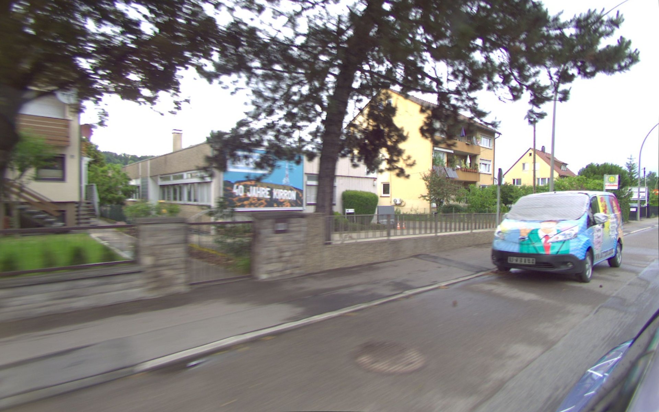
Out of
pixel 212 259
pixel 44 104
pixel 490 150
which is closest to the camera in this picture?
pixel 212 259

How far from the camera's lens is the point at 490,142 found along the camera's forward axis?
38.7 meters

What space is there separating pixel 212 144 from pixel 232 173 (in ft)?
28.0

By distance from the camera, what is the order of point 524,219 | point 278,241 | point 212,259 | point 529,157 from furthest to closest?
point 529,157, point 212,259, point 524,219, point 278,241

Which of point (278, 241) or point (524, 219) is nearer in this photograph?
point (278, 241)

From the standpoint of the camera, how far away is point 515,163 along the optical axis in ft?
211

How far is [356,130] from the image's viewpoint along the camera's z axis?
40.4 feet

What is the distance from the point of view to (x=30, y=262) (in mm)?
7378

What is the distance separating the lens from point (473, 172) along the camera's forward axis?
34.9 metres

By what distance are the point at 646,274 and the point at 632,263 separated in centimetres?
159

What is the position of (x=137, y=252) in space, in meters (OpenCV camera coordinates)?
(-2.85, 0.74, 5.18)

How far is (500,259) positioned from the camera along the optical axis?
722 centimetres

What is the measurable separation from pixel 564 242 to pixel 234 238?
6.79m

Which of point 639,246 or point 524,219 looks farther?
point 639,246

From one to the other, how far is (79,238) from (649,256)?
728 inches

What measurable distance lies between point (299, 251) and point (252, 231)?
3.33 ft

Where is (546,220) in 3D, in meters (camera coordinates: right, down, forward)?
(4.80, 0.39, 7.38)

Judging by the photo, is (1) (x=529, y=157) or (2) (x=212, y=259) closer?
(2) (x=212, y=259)

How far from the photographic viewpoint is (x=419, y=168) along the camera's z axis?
100 ft

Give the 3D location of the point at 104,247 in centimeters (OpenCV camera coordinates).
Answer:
(-340, 68, 525)

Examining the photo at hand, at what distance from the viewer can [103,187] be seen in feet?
85.4

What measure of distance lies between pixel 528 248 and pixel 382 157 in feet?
21.4

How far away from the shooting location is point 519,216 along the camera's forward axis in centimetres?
770
